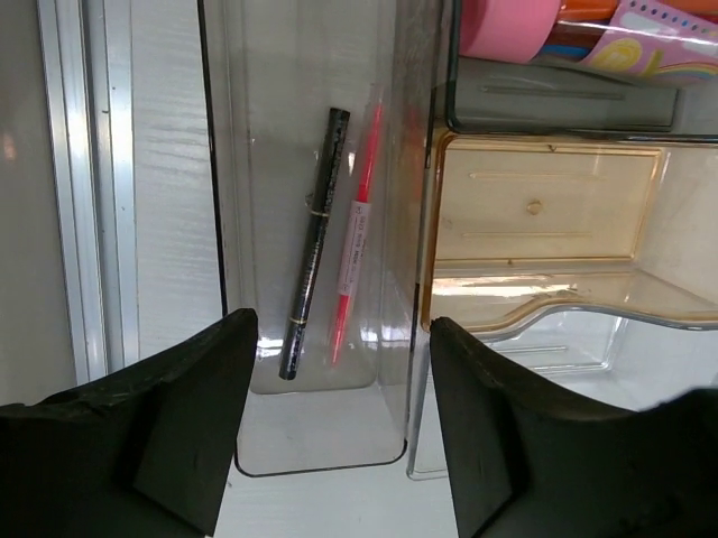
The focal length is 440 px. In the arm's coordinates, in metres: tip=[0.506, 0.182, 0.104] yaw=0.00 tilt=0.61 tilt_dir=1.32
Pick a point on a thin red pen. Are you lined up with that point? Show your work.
Thin red pen: at (357, 229)
Where the gripper would land, going straight down: (320, 259)
Offset right in the picture ≈ 0.019 m
Offset up in the picture ≈ 0.015 m
Picture right, in the arm's axes = (cos(yaw), sin(yaw)) = (cos(0.00), sin(0.00)) = (1.000, 0.000)
Picture up, in the arm's axes = (-sin(yaw), cos(yaw)) = (0.000, 1.000)
Move = offset right × picture right + offset up × picture up = 0.019 × (1.000, 0.000) + 0.015 × (0.000, 1.000) = (0.019, 0.015) m
Target = tip + move = (0.506, 0.182) + (0.019, 0.015) = (0.525, 0.197) m
Length of the move = √(0.019² + 0.015²) = 0.024 m
Lined up (within 0.02 m)? 0.024 ≥ 0.02, so no
